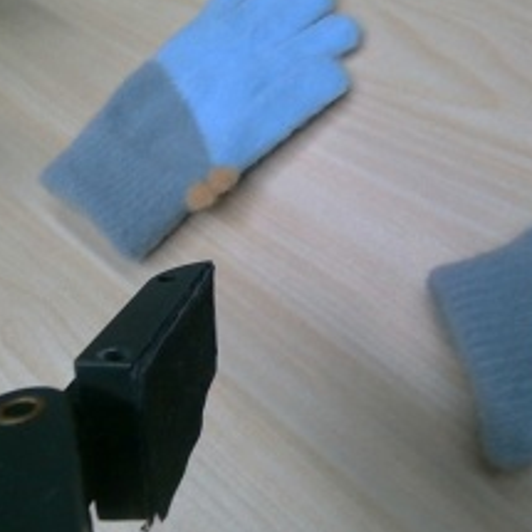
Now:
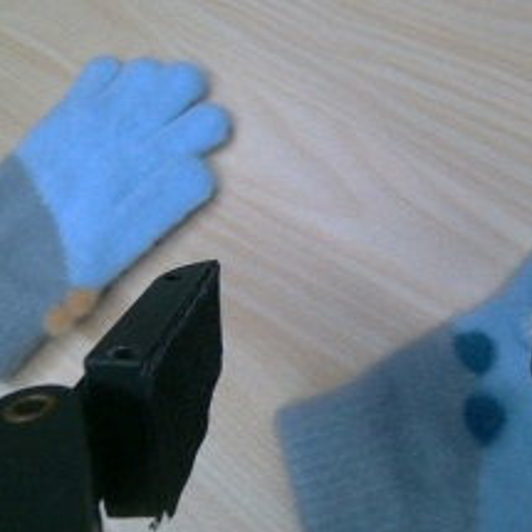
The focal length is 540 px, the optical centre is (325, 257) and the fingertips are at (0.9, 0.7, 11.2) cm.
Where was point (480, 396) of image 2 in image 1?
out of view
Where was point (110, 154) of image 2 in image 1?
[245, 57]
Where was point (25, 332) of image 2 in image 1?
[168, 207]
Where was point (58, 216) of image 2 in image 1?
[197, 109]
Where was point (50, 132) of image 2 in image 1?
[188, 40]
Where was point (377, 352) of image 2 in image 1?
[525, 224]
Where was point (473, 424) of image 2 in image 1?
out of view
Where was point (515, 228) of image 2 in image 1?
out of view
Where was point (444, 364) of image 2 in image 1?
out of view
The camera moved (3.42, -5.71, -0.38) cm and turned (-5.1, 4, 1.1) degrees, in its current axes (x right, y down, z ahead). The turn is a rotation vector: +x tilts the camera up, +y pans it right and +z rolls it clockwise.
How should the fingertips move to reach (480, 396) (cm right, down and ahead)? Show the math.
Match in image 1: out of view, so can't triangulate
Estimated depth ≈ 15.4 cm
Right of the camera = (x − centre x) × depth ÷ focal length = (480 − 325) × 15.4 ÷ 540 = 4.4 cm
Down from the camera = (y − centre y) × depth ÷ focal length = (396 − 257) × 15.4 ÷ 540 = 4.0 cm
From the fingertips = (right, down, depth) − fingertips = (4.4, 4.0, 15.4) − (0.9, 0.7, 11.2) = (3.5, 3.3, 4.2) cm
If I closed now, would that point be between the fingertips? no
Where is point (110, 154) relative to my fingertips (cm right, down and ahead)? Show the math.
Match in image 1: (245, 57)
Lens distortion: small
Corrected for the turn = (245, 57) rotated by (5.1, -4, -1.1) degrees = (198, -1)
Disparity in y = -1 − 154 = -155 px
Pixels from centre = -1 − 257 = -258 px
Depth = (focal length × move down − pixels from centre × move ahead) ÷ disparity = (540 × (-5.71) − (-258) × (-0.38)) ÷ (-155) = (-3083.4 − 98.04) ÷ (-155) = -3181.44 ÷ (-155) = 20.5 cm
Right of the camera = (x − centre x) × depth ÷ focal length = (110 − 325) × 20.5 ÷ 540 = -8.2 cm
Down from the camera = (y − centre y) × depth ÷ focal length = (154 − 257) × 20.5 ÷ 540 = -3.9 cm
From the fingertips = (right, down, depth) − fingertips = (-8.2, -3.9, 20.5) − (0.9, 0.7, 11.2) = (-9.1, -4.6, 9.3) cm
If I closed now, would that point be between the fingertips? no
